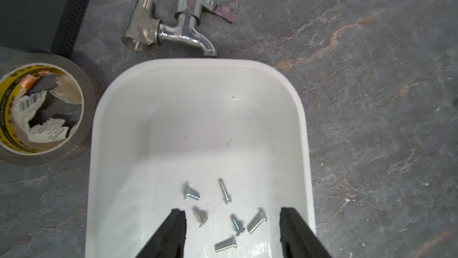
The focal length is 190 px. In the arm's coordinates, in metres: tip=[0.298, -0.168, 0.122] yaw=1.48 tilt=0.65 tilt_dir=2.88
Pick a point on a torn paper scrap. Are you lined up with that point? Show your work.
Torn paper scrap: at (29, 101)
Going straight down, the gripper lands at: (216, 183)
Error right in the image ≈ -0.185 m
Error up in the image ≈ 0.076 m
Image right, in the arm's axes = (cos(yaw), sin(yaw)) = (cos(1.48), sin(1.48)) = (0.091, 0.996)
Image up, in the arm's axes = (-sin(yaw), cos(yaw)) = (-0.996, 0.091)
Move = error right * image right + error up * image up = -0.185 * (0.091, 0.996) + 0.076 * (-0.996, 0.091) = (-0.093, -0.177) m
New position = tip + move = (0.298, -0.168) + (-0.093, -0.177) = (0.205, -0.345) m
Distance to move = sqrt((-0.093)^2 + (-0.177)^2) = 0.200 m
Lined up (within 0.02 m)? 0.200 >= 0.02, so no
